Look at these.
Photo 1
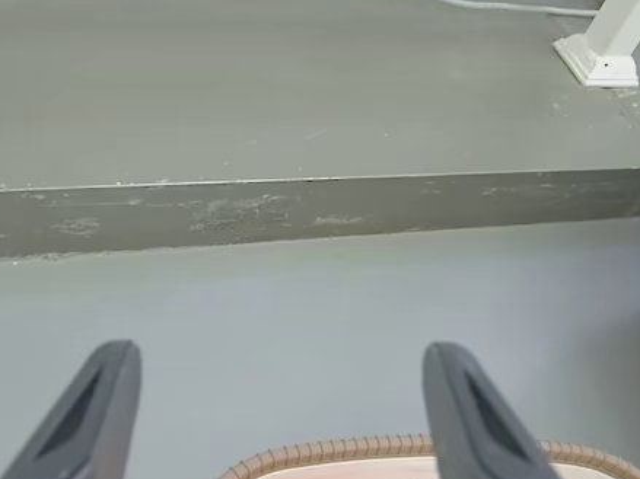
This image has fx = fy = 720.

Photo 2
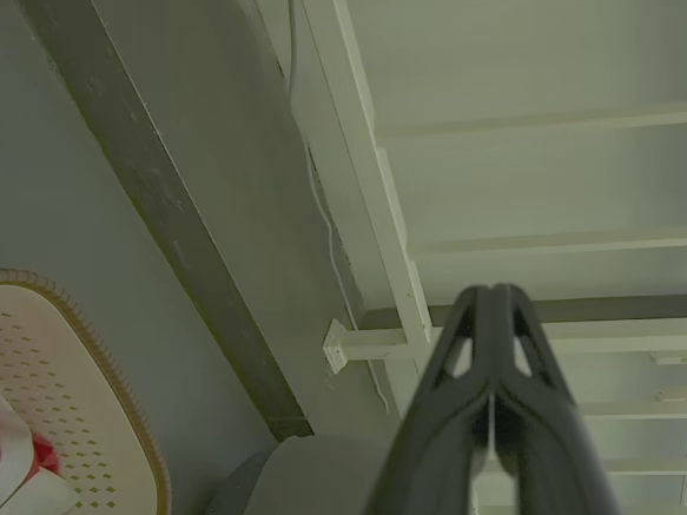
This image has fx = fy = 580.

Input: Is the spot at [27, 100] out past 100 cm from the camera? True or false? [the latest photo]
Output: false
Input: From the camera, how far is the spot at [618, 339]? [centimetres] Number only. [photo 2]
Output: 87.1
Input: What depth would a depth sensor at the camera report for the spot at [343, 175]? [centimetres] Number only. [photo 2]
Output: 107.6
